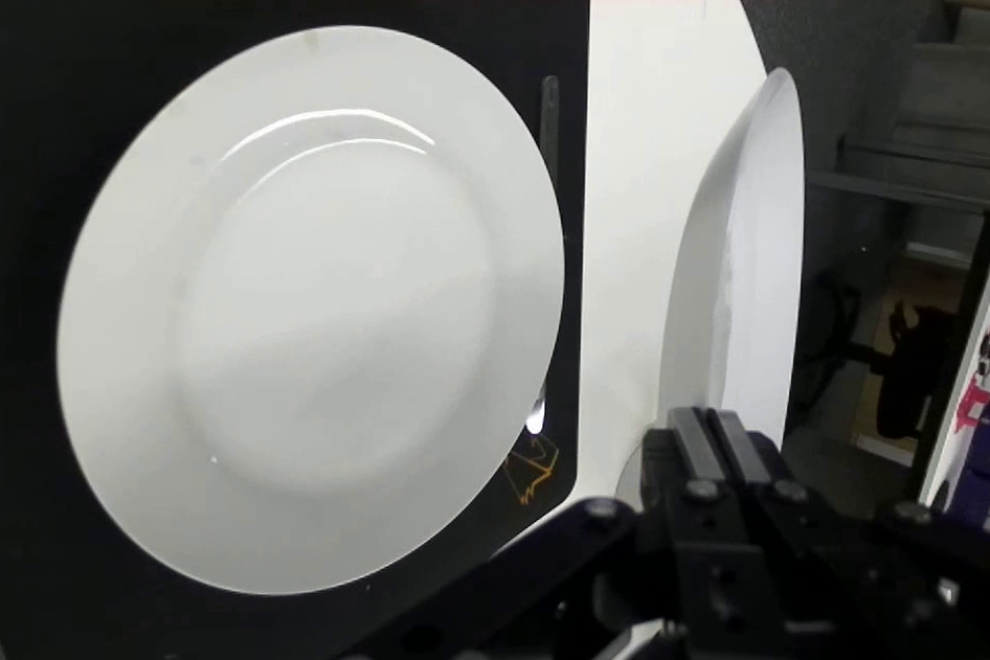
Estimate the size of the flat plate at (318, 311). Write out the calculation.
Physical size ≈ 22.9 cm
Opposite edges: (179, 573), (442, 48)
Apparent size = sqrt((442 - 179)^2 + (573 - 48)^2) = 587 px
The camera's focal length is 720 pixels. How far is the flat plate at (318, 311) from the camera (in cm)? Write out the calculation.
Distance = focal length * physical size / apparent size = 720 * 22.9 / 587 = 28.1 cm
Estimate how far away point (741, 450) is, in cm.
14.9
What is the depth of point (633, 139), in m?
0.447
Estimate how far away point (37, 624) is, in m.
0.261
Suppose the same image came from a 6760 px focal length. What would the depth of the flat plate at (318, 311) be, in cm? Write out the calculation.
Distance = focal length * physical size / apparent size = 6760 * 22.9 / 587 = 263.7 cm
